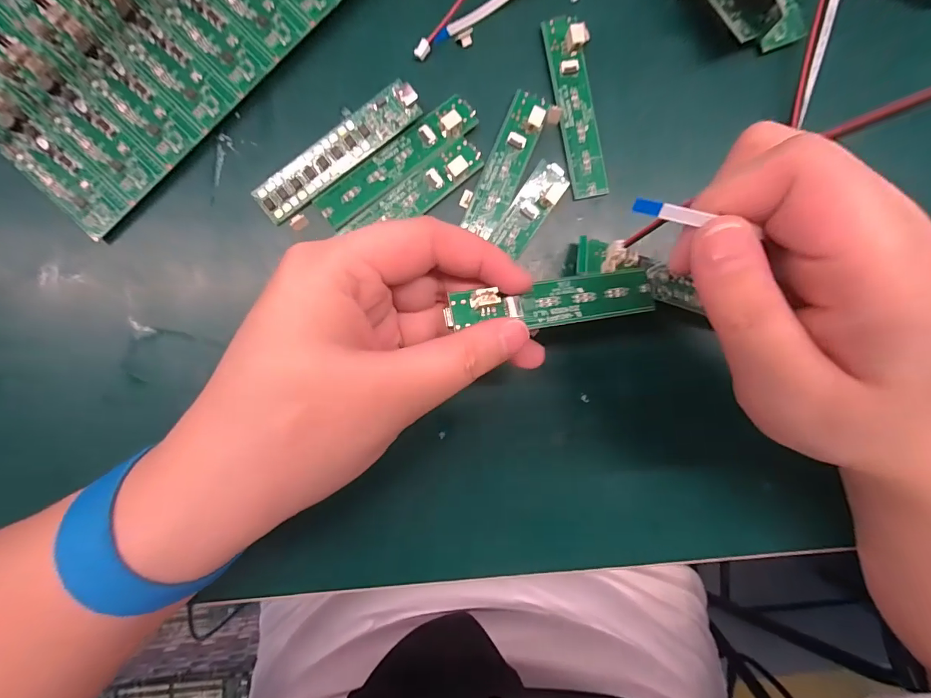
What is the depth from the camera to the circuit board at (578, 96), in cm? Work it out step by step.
Edge pixels: (562, 16), (595, 196)
Actual span across the line of sight: about 8.7 cm
Span in the image = sqrt((595 - 562)^2 + (196 - 16)^2) = 183 px
Focal length: about 420 px
Distance from the camera = focal length * actual span / span in the image = 420 * 8.7 / 183 = 20.0 cm
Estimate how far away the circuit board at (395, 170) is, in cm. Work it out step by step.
Edge pixels: (323, 217), (470, 105)
Actual span across the line of sight: about 8.3 cm
Span in the image = sqrt((470 - 323)^2 + (217 - 105)^2) = 185 px
Distance from the camera = focal length * actual span / span in the image = 420 * 8.3 / 185 = 18.8 cm
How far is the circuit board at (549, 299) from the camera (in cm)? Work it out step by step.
Edge pixels: (444, 318), (651, 290)
Actual span across the line of sight: about 7.8 cm
Span in the image = sqrt((651 - 444)^2 + (318 - 290)^2) = 209 px
Distance from the camera = focal length * actual span / span in the image = 420 * 7.8 / 209 = 15.7 cm
